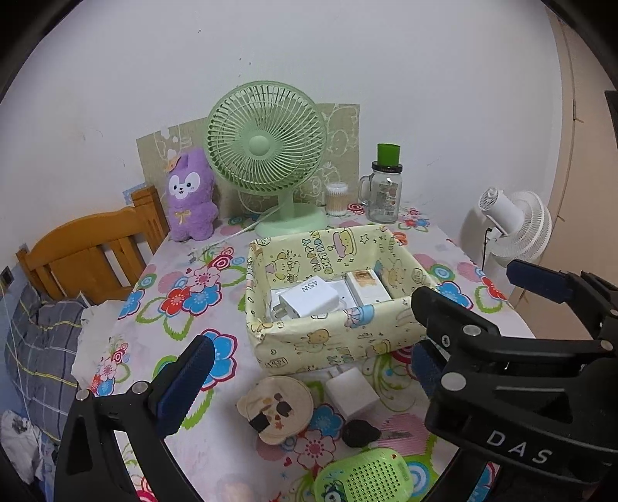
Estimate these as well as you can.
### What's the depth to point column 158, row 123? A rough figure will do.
Somewhere near 0.43 meters.

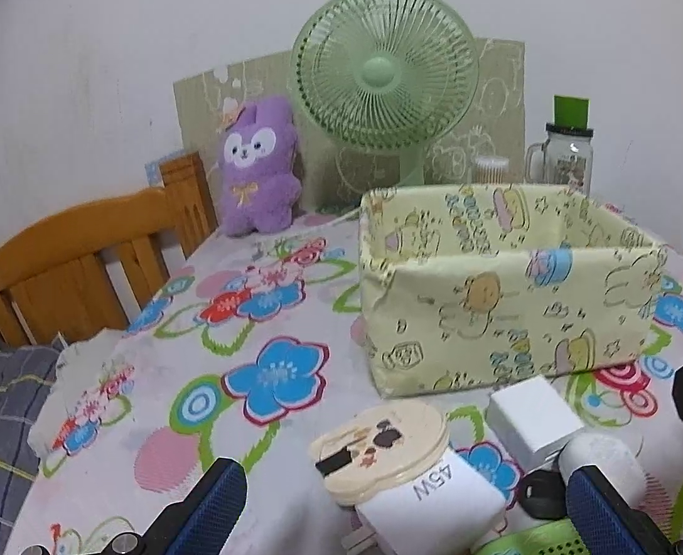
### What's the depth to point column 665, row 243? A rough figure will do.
Somewhere near 0.41 meters.

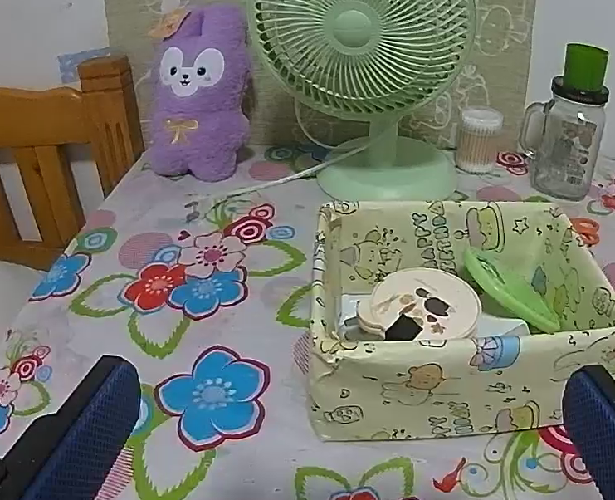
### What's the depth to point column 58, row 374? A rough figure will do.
Somewhere near 0.38 meters.

